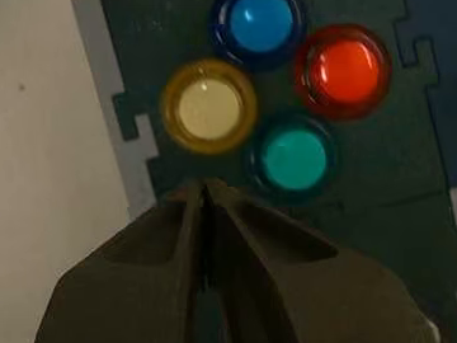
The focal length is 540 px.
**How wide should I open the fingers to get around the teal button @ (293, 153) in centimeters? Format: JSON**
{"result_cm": 2.1}

